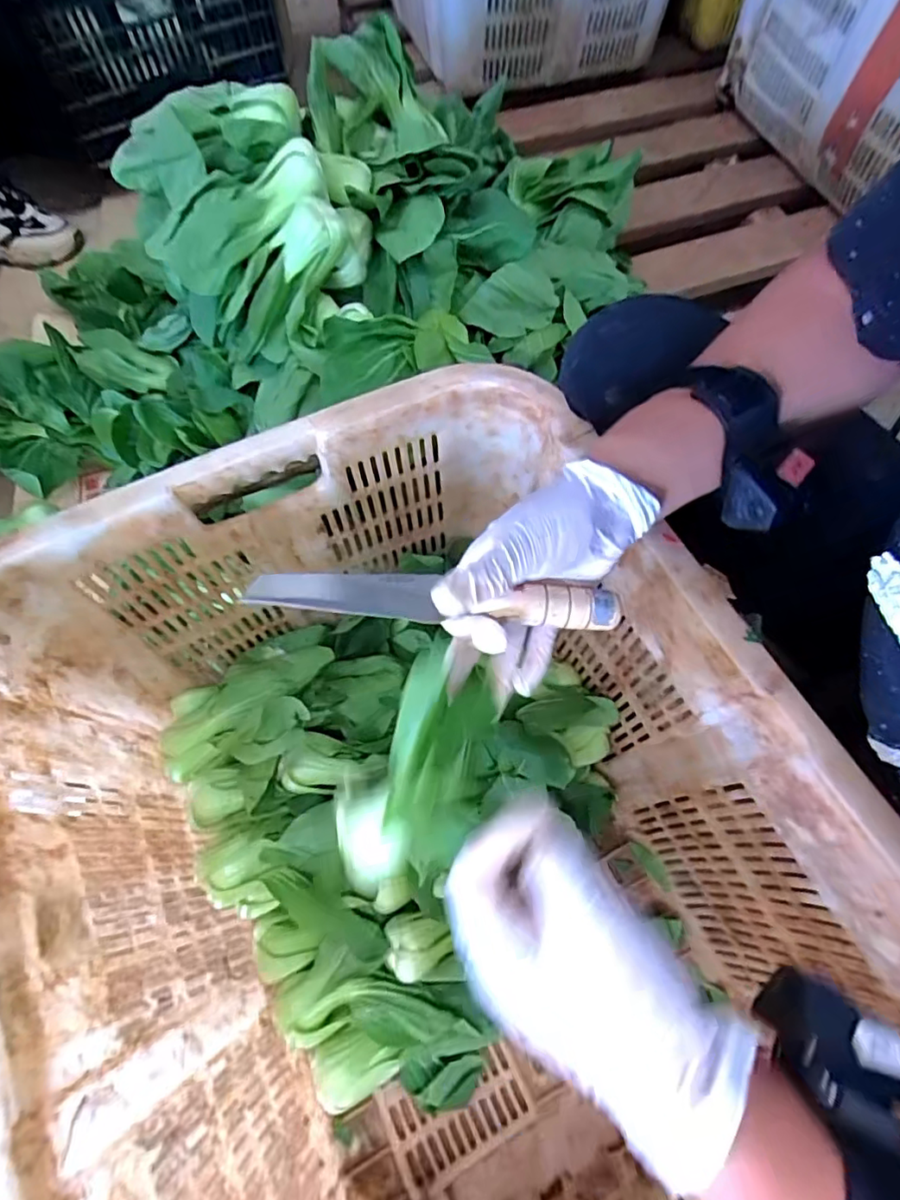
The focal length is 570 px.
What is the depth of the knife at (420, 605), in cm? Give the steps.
Opposite edges: (244, 593), (619, 605)
True size parallel to the image plane ≈ 20.5 cm
Size in pixels = √((619 − 244)² + (605 − 593)²) = 375 px
Distance from the camera = focal length × true size ÷ size in pixels = 570 × 20.5 ÷ 375 = 31.2 cm
